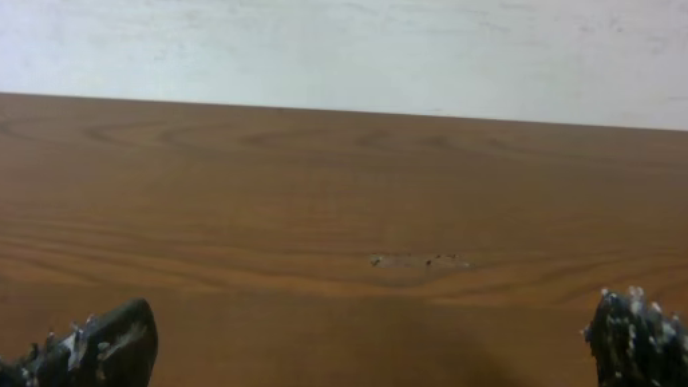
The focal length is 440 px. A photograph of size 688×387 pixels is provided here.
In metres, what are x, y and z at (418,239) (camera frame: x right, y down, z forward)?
(0.066, 0.040, 0.381)

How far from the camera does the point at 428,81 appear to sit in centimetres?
58.4

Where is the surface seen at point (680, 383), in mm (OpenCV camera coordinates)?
(54, 30, 67)

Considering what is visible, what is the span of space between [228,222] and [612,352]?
34.7 cm

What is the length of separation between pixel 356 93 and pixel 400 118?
0.070 metres

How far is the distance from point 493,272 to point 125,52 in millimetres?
540

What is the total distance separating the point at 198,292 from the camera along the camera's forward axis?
32.5cm

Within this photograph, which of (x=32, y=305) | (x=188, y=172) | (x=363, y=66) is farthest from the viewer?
(x=363, y=66)

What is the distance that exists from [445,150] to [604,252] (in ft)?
0.699

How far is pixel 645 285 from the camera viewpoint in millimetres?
337

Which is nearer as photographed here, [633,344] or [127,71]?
[633,344]

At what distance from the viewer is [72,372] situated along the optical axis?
0.233ft

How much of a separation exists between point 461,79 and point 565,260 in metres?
0.307

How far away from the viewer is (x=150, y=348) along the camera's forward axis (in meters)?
0.095

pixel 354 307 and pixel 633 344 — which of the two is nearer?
pixel 633 344

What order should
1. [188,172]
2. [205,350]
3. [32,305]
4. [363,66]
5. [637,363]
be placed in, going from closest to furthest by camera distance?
[637,363] → [205,350] → [32,305] → [188,172] → [363,66]

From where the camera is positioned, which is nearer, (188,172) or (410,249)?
(410,249)

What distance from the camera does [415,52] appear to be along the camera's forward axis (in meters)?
0.565

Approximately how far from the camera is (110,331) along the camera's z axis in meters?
0.082

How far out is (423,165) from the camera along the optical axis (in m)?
0.490

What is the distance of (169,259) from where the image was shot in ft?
1.163

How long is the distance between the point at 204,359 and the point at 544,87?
534 mm

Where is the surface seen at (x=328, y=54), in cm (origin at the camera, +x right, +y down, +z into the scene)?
(-1.9, -18.4, 57.3)
